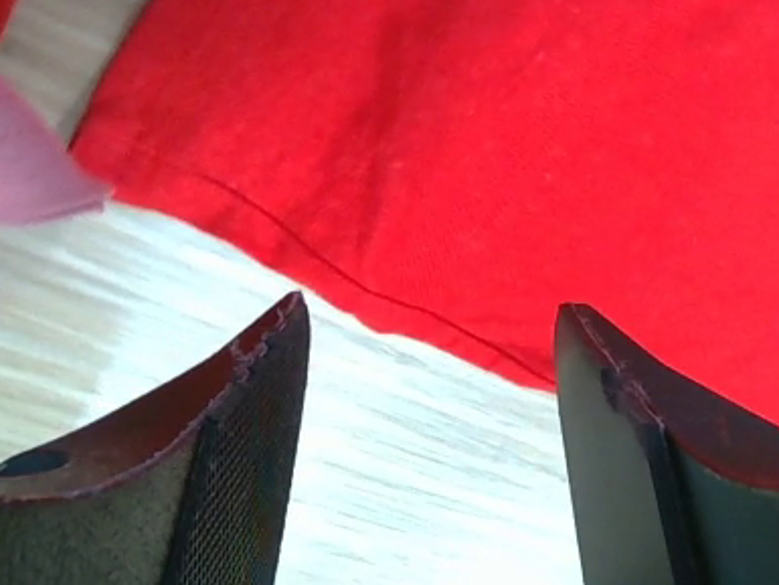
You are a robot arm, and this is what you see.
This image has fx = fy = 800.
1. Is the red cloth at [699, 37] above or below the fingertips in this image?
Above.
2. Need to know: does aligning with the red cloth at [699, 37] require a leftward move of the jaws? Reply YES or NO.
NO.
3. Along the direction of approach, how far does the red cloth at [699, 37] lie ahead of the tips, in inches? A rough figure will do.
4
